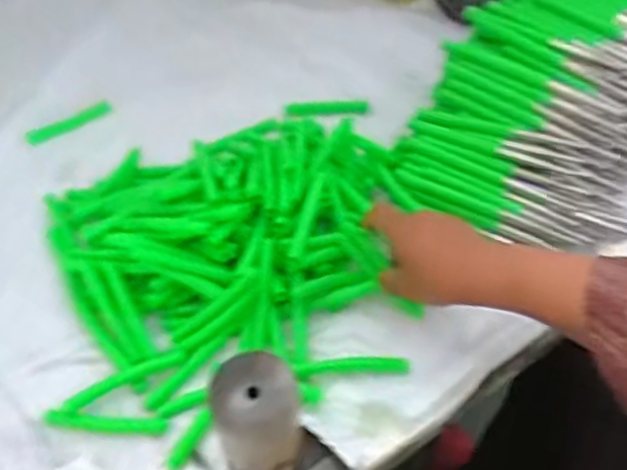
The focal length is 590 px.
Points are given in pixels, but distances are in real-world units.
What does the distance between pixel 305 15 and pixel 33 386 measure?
0.551 m

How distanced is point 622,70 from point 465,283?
0.309m

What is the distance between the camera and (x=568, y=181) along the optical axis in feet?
1.891

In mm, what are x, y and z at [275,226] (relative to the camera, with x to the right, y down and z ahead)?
(-35, -8, 544)

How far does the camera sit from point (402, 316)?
54.9cm

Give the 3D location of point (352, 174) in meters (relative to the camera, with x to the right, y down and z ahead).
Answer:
(0.041, -0.065, 0.629)

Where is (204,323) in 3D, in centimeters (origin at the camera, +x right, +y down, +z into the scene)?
(-9.4, 7.7, 51.2)

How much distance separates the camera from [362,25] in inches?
29.41

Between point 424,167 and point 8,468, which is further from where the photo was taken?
point 424,167

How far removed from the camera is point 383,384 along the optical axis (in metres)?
0.510

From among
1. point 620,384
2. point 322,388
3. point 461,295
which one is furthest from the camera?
point 322,388

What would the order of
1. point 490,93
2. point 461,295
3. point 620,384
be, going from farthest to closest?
point 490,93
point 461,295
point 620,384

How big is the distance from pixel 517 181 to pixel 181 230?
330 millimetres

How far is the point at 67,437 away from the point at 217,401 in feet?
0.615

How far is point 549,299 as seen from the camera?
0.419 m

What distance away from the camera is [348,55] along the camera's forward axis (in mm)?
750

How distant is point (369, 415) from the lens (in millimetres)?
482

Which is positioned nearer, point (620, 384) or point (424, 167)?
point (620, 384)

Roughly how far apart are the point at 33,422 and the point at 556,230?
0.503 meters

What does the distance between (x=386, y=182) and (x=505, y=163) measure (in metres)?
0.120

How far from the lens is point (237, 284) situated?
1.672 ft

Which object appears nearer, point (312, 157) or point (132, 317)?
point (132, 317)

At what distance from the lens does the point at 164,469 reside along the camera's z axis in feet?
1.559
